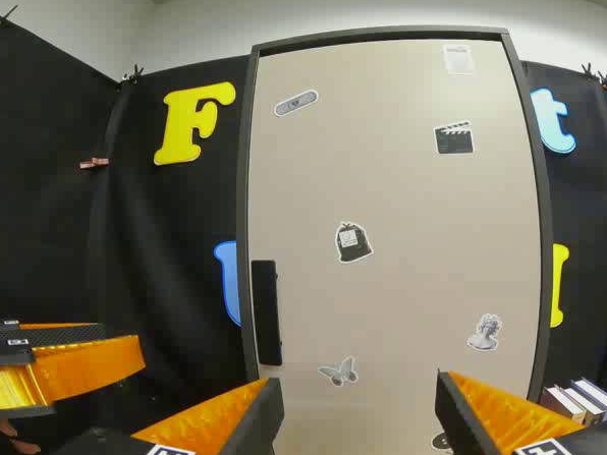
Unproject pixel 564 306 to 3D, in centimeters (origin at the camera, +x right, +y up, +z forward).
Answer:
(76.1, -27.1, 71.6)

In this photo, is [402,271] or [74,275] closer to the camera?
[402,271]

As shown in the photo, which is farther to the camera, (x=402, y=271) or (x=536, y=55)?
(x=536, y=55)

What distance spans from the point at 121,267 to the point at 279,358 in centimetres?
88.8

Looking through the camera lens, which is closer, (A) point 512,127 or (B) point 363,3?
(A) point 512,127

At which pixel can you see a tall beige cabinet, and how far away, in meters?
(391, 266), 0.335 meters

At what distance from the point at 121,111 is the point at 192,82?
0.333 m

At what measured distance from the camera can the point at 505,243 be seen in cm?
29.2

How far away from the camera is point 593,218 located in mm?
689

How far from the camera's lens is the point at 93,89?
3.184ft

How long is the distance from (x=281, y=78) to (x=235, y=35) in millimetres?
981

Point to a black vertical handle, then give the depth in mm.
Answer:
(265, 311), 362 mm

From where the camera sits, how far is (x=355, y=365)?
33.9 centimetres

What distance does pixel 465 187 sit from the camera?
12.30 inches

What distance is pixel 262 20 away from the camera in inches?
42.89

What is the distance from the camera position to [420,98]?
339 millimetres

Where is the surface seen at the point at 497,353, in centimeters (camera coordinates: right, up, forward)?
(20.4, -15.7, 28.4)

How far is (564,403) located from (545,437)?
536 mm

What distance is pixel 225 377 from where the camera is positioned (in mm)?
915
